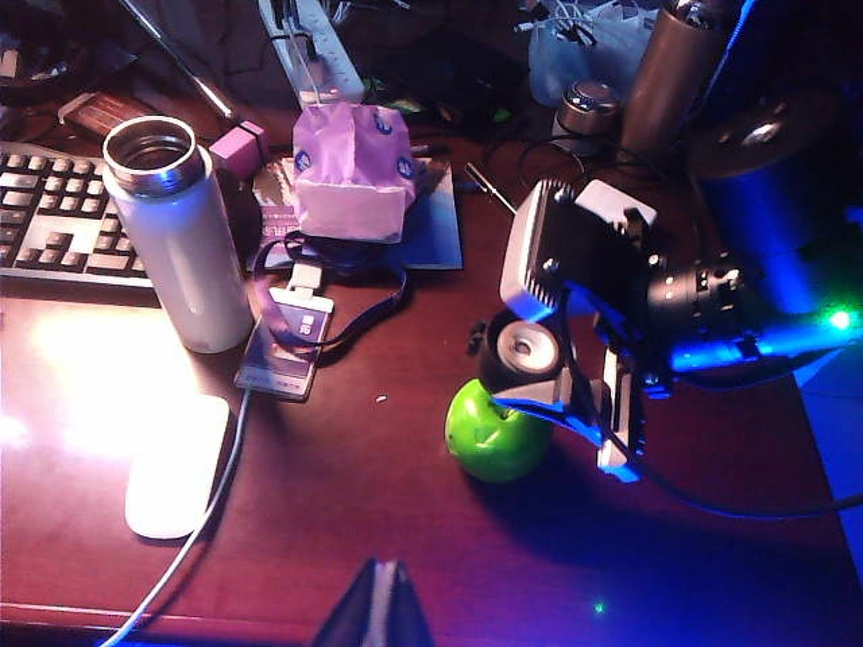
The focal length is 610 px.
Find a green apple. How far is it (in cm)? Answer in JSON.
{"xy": [499, 444], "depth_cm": 43.5}
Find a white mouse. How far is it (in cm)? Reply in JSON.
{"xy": [175, 461], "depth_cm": 46.2}
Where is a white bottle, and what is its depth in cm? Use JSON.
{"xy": [159, 181], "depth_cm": 38.5}
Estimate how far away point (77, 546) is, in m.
0.432
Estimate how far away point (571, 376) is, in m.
0.330
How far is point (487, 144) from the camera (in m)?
0.724
